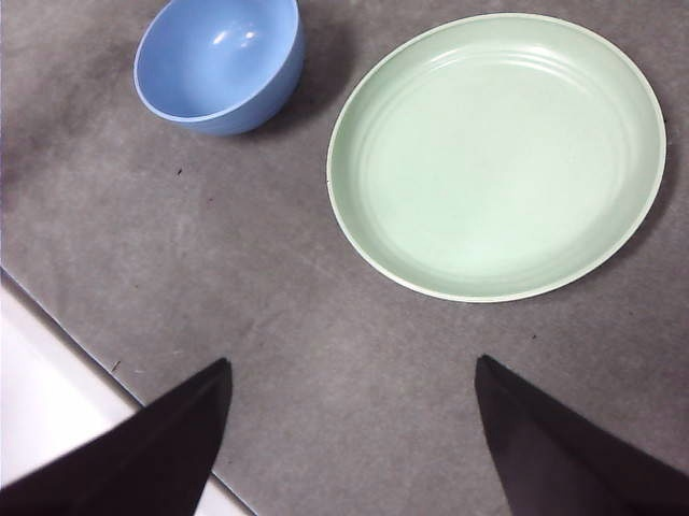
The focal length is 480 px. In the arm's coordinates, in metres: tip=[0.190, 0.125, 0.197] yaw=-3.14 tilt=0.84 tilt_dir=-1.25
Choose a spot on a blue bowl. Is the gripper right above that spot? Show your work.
Blue bowl: at (219, 63)
Spot straight below the gripper: (454, 428)
Gap right in the picture ≈ -0.173 m
Gap up in the picture ≈ 0.295 m
Picture right, in the arm's axes = (cos(yaw), sin(yaw)) = (cos(-3.14), sin(-3.14)) = (-1.000, -0.002)
Picture up, in the arm's axes = (-sin(yaw), cos(yaw)) = (0.002, -1.000)
Move = gap right · picture right + gap up · picture up = -0.173 · (-1.000, -0.002) + 0.295 · (0.002, -1.000) = (0.174, -0.295) m
Goal = tip + move = (0.190, 0.125) + (0.174, -0.295) = (0.364, -0.170) m
Length of the move = √(0.174² + (-0.295)²) = 0.342 m
Lined up (within 0.02 m)? 0.342 ≥ 0.02, so no
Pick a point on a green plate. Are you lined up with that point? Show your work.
Green plate: at (496, 153)
Spot straight below the gripper: (454, 428)
Gap right in the picture ≈ 0.042 m
Gap up in the picture ≈ 0.172 m
Picture right, in the arm's axes = (cos(yaw), sin(yaw)) = (cos(-3.14), sin(-3.14)) = (-1.000, -0.002)
Picture up, in the arm's axes = (-sin(yaw), cos(yaw)) = (0.002, -1.000)
Move = gap right · picture right + gap up · picture up = 0.042 · (-1.000, -0.002) + 0.172 · (0.002, -1.000) = (-0.042, -0.172) m
Goal = tip + move = (0.190, 0.125) + (-0.042, -0.172) = (0.148, -0.047) m
Length of the move = √((-0.042)² + (-0.172)²) = 0.177 m
Lined up (within 0.02 m)? 0.177 ≥ 0.02, so no
